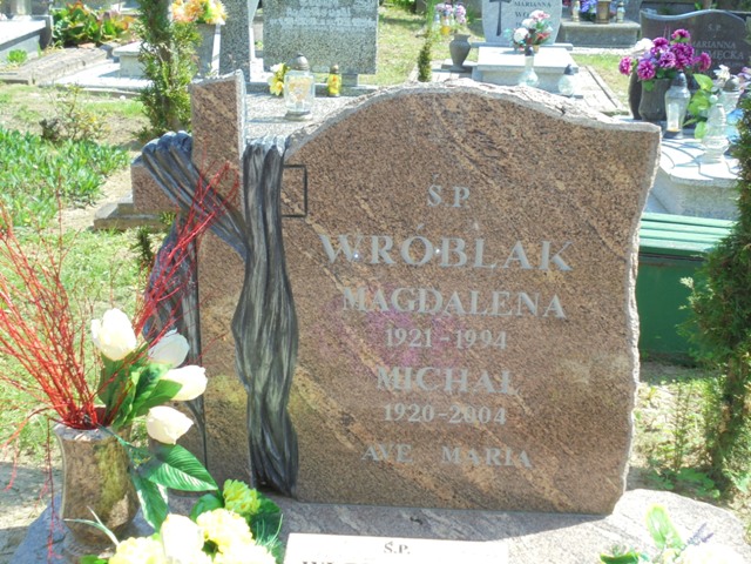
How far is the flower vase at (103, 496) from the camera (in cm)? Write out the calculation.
Edge pixels: (93, 429), (102, 552)
True size ~ 21.9 cm
Size in the image = sqrt((102 - 93)**2 + (552 - 429)**2) = 123 px
Focal length ~ 930 px
Depth = focal length * true size / size in the image = 930 * 21.9 / 123 = 165.6 cm
